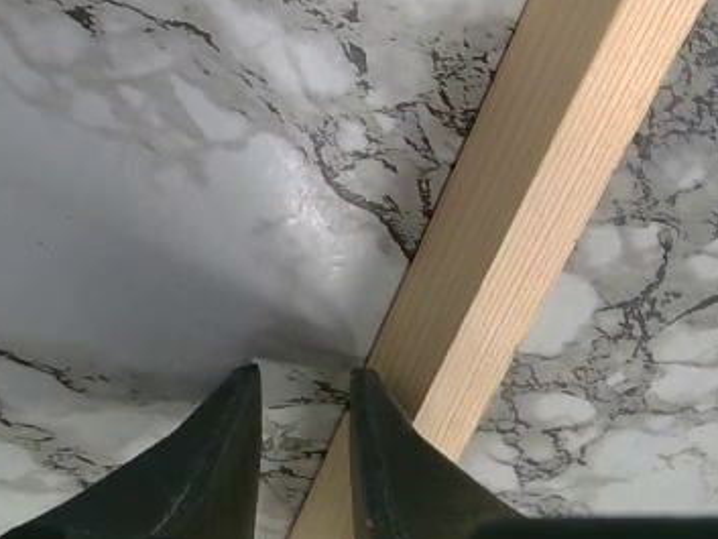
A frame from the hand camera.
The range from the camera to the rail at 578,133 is 12 cm.
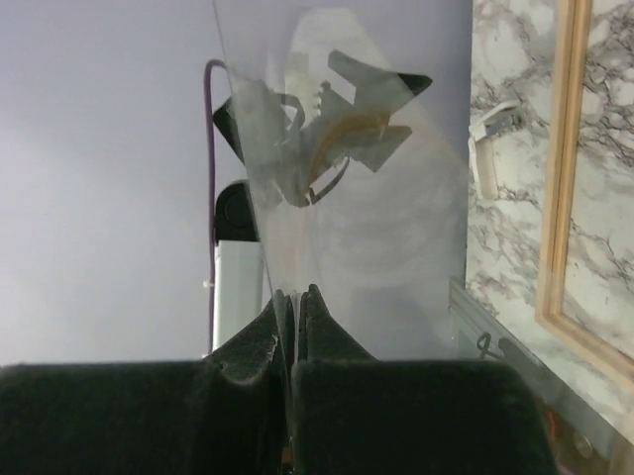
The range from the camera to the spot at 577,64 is 41 cm.
